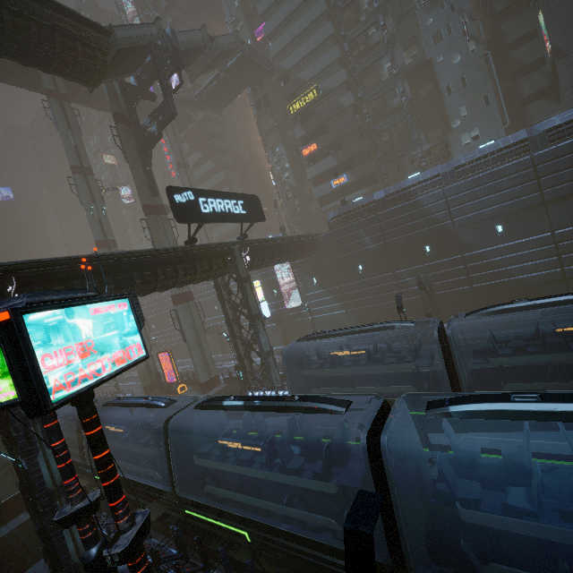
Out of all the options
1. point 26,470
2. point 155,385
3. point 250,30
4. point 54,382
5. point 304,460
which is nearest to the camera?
point 54,382

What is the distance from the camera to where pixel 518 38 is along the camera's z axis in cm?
3078

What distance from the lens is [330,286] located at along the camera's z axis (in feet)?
108

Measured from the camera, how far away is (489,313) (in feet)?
35.7

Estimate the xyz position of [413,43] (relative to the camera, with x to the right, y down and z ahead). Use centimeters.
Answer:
(1514, -2906, 3425)

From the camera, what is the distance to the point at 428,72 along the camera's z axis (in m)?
36.7

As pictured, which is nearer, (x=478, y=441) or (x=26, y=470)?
(x=478, y=441)

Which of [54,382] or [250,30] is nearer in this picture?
[54,382]

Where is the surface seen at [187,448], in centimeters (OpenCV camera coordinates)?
(-387, 633, 1122)

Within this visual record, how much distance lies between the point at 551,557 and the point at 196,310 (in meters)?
27.6

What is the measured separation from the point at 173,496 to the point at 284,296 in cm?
2658

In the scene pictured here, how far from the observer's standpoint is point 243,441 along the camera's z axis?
840 cm

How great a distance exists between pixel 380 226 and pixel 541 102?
887 inches

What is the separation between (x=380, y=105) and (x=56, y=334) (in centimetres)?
4415

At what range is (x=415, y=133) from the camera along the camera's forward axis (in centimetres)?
3406

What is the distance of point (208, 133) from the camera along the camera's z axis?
2090 inches

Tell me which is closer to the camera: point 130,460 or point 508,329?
point 130,460

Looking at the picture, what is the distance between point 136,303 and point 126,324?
0.64 m

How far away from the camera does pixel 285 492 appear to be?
10164mm

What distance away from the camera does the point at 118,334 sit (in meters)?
5.71

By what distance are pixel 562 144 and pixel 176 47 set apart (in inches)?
1264

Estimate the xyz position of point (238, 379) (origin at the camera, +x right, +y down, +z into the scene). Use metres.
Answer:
(-4.24, 8.20, 25.34)

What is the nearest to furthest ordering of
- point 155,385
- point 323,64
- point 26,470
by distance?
point 26,470 < point 155,385 < point 323,64
